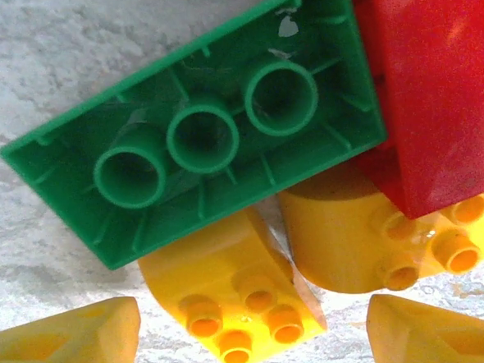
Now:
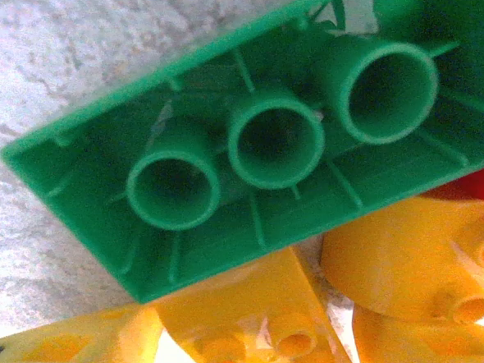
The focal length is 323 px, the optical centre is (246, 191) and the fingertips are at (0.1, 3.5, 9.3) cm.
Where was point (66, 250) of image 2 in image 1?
[56, 238]
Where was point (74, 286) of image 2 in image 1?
[64, 271]
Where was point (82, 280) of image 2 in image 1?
[70, 265]
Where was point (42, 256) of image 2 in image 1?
[36, 245]
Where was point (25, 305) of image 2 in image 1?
[22, 290]
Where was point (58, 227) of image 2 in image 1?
[49, 219]
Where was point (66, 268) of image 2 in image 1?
[57, 254]
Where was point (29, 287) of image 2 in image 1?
[25, 273]
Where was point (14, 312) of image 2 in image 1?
[13, 296]
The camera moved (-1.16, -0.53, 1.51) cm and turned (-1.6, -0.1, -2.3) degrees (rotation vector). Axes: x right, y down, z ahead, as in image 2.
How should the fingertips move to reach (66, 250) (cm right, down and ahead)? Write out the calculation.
Match in image 1: (56, 238)
Lens distortion: small
With the camera's turn undone = (56, 238) rotated by (1.6, 0.1, 2.3) degrees = (56, 221)
Disparity in y = 221 - 250 = -29 px
Pixels from centre = 221 - 191 = 30 px
Depth = (focal length × move down - pixels from centre × move ahead) / disparity = (323 × (-0.53) - 30 × 1.51) / (-29) = (-171.19 - 45.3) / (-29) = -216.49 / (-29) = 7.5 cm
Right of the camera = (x - centre x) × depth / focal length = (66 - 246) × 7.5 / 323 = -4.2 cm
Down from the camera = (y - centre y) × depth / focal length = (250 - 191) × 7.5 / 323 = 1.4 cm
Offset = (right, down, depth) - fingertips = (-4.2, 1.4, 7.5) - (0.1, 3.5, 9.3) = (-4.3, -2.1, -1.8) cm
Between the fingers? no
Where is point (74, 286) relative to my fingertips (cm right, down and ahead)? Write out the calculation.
Match in image 1: (64, 271)
Lens distortion: small
With the camera's turn undone = (64, 271) rotated by (1.6, 0.1, 2.3) degrees = (63, 254)
Disparity in y = 254 - 286 = -32 px
Pixels from centre = 254 - 191 = 63 px
Depth = (focal length × move down - pixels from centre × move ahead) / disparity = (323 × (-0.53) - 63 × 1.51) / (-32) = (-171.19 - 95.13) / (-32) = -266.32 / (-32) = 8.3 cm
Right of the camera = (x - centre x) × depth / focal length = (74 - 246) × 8.3 / 323 = -4.4 cm
Down from the camera = (y - centre y) × depth / focal length = (286 - 191) × 8.3 / 323 = 2.4 cm
Offset = (right, down, depth) - fingertips = (-4.4, 2.4, 8.3) - (0.1, 3.5, 9.3) = (-4.5, -1.1, -1.0) cm
Between the fingers? maybe
